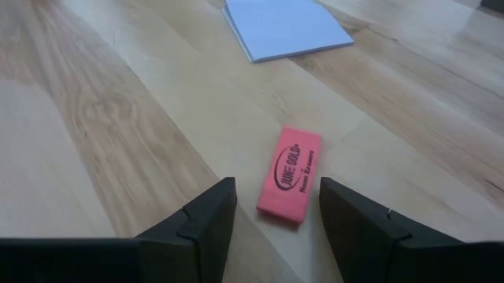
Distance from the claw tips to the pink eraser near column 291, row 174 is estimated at 0.9 centimetres.
